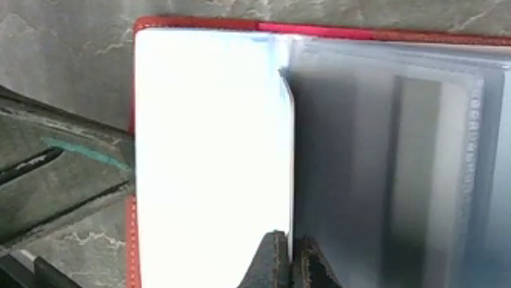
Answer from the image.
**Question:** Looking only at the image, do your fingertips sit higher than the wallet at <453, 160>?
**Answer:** no

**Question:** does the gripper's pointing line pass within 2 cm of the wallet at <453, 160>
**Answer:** no

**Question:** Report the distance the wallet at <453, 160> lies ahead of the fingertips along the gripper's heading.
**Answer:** about 0.007 m

